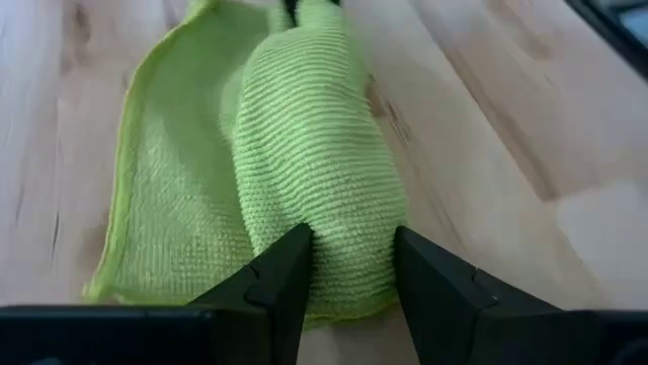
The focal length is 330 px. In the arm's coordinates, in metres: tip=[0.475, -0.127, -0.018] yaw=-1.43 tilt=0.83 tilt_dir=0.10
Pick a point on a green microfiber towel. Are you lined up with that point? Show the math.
Green microfiber towel: at (253, 151)
Spot straight below the gripper: (356, 242)
Offset right in the picture: about -0.036 m
Offset up in the picture: about 0.030 m
Picture right, in the arm's axes = (cos(yaw), sin(yaw)) = (cos(-1.43), sin(-1.43)) = (0.140, -0.990)
Picture up, in the arm's axes = (-sin(yaw), cos(yaw)) = (0.990, 0.140)
Move = offset right * picture right + offset up * picture up = -0.036 * (0.140, -0.990) + 0.030 * (0.990, 0.140) = (0.025, 0.040) m
Goal = tip + move = (0.475, -0.127) + (0.025, 0.040) = (0.500, -0.087) m
Length of the move = sqrt(0.025^2 + 0.040^2) = 0.047 m
Lined up (within 0.02 m)? 0.047 >= 0.02, so no
